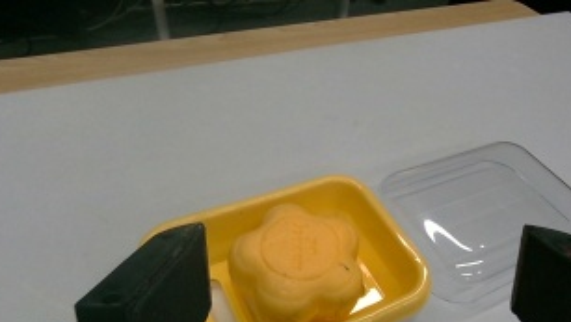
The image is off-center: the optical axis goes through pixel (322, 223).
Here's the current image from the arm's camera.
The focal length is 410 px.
Relative to the camera, what is the 3D location of the lid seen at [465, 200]? Give three values in m along the axes x right, y down, z forward. -> (0.102, -0.017, 0.288)
Provide the 3D position vector of the flower-shaped orange soap in the camera's frame, axes x right, y down, z forward, in m. -> (-0.013, 0.016, 0.183)
